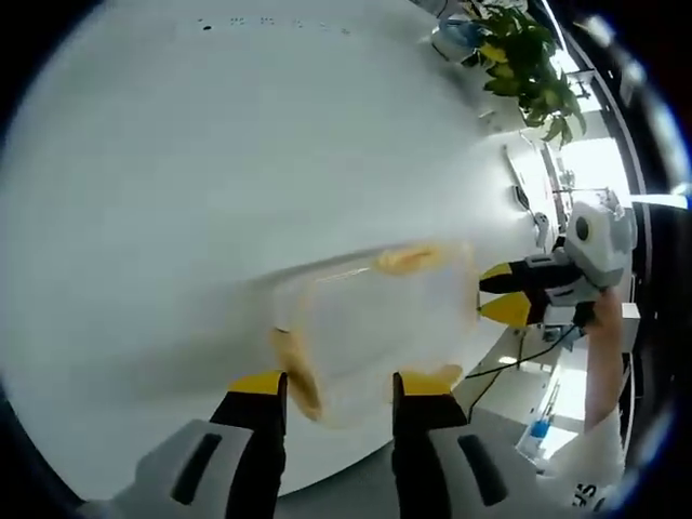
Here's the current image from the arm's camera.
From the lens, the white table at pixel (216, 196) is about 15.8 centimeters away.
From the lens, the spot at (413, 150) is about 26.4 centimeters away.
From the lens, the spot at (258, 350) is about 17.4 centimeters away.
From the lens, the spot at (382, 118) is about 24.1 centimeters away.
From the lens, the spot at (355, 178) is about 22.0 centimeters away.
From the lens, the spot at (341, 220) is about 21.2 centimeters away.
